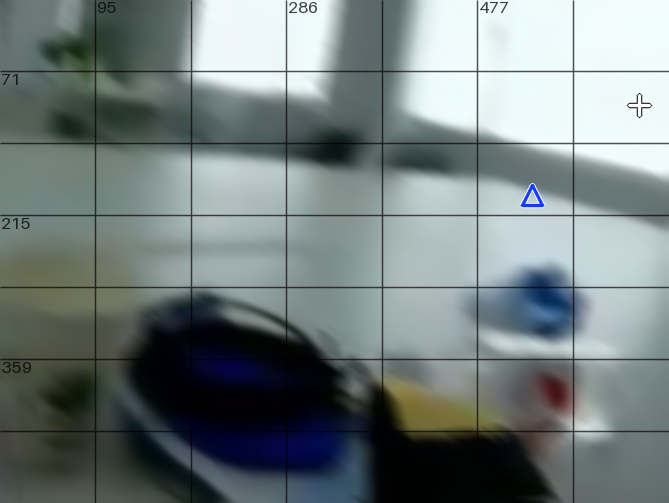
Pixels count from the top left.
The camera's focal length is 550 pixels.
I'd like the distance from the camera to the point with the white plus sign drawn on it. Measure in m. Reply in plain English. Maybe 2.20 m.
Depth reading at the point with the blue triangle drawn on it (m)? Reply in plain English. The camera is 1.90 m from the point with the blue triangle drawn on it.
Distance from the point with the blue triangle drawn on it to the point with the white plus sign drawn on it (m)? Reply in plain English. That's roughly 0.88 m.
